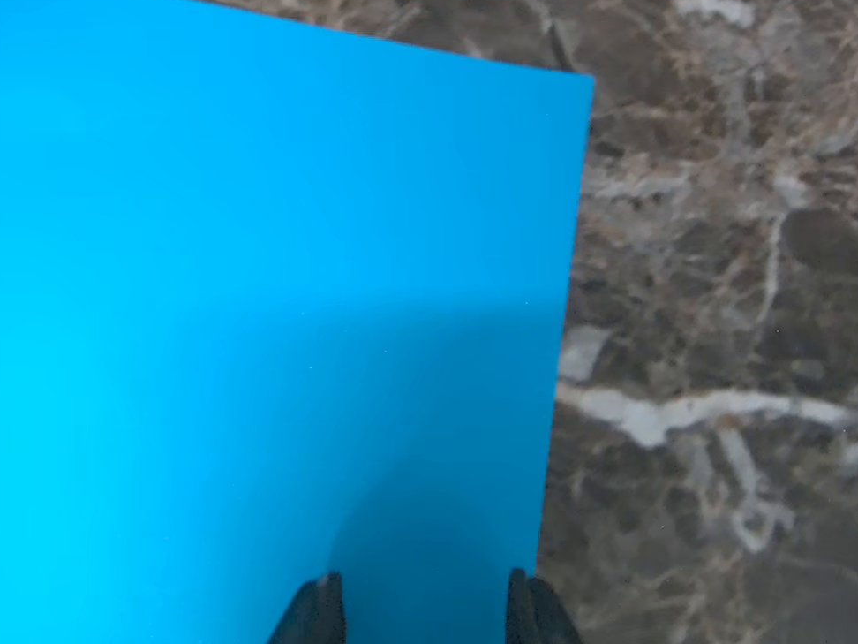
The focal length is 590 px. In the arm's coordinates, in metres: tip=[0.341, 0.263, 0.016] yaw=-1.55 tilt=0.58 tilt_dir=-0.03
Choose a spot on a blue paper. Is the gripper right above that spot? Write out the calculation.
Blue paper: pixel (198, 360)
Going straight down, the gripper lands at: (419, 588)
Gap right in the picture ≈ -0.038 m
Gap up in the picture ≈ 0.035 m
Picture right, in the arm's axes = (cos(yaw), sin(yaw)) = (cos(-1.55), sin(-1.55)) = (0.021, -1.000)
Picture up, in the arm's axes = (-sin(yaw), cos(yaw)) = (1.000, 0.021)
Move = gap right · picture right + gap up · picture up = -0.038 · (0.021, -1.000) + 0.035 · (1.000, 0.021) = (0.034, 0.039) m
Target = tip + move = (0.341, 0.263) + (0.034, 0.039) = (0.375, 0.302) m
Length of the move = √(0.034² + 0.039²) = 0.052 m
Lined up (within 0.02 m)? 0.052 ≥ 0.02, so no
